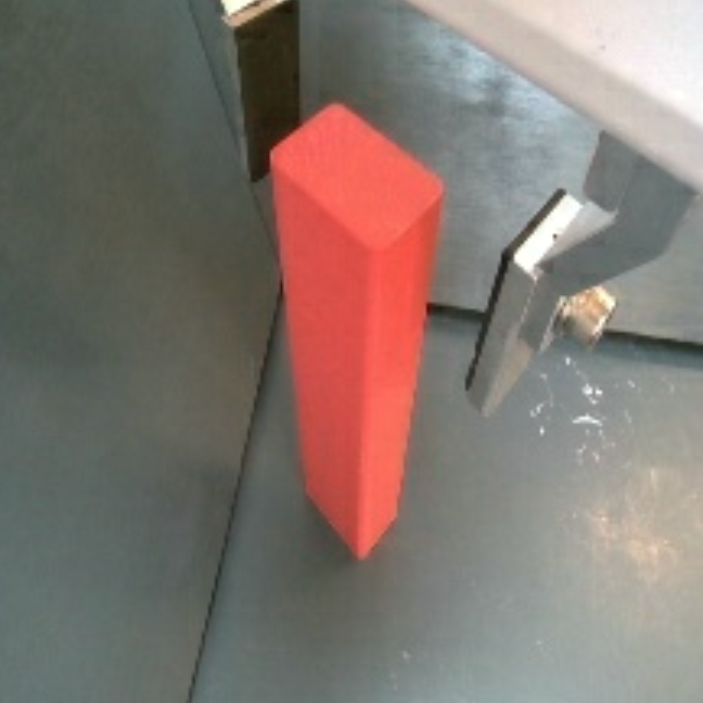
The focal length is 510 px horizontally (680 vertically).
Prompt: What is the depth value of pixel (x=4, y=294)?
Response: 7.1 inches

Prompt: Distance of pixel (x=17, y=395) from camera < 4 inches?
Response: No

Prompt: Depth-wise, pixel (x=317, y=125) or pixel (x=275, y=457): which comes first?
Response: Pixel (x=317, y=125)

Prompt: What is the depth value of pixel (x=284, y=447)?
Response: 10.4 inches

Prompt: Now find how far pixel (x=317, y=125) is from pixel (x=200, y=545).
Response: 5.9 inches

Prompt: How far is pixel (x=118, y=268) from where the picture was taken?
Response: 8.7 inches

Prompt: Find the distance between pixel (x=200, y=545) and the camera.
Response: 8.7 inches

